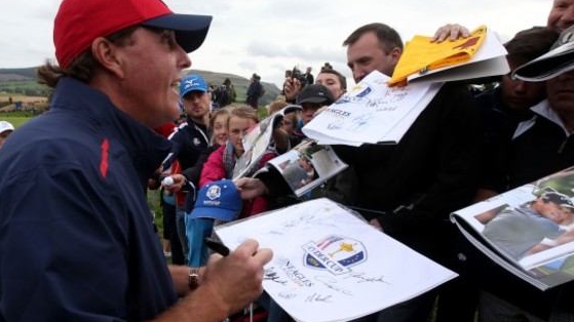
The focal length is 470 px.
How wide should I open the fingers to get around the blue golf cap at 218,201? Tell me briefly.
Roughly 177 mm.
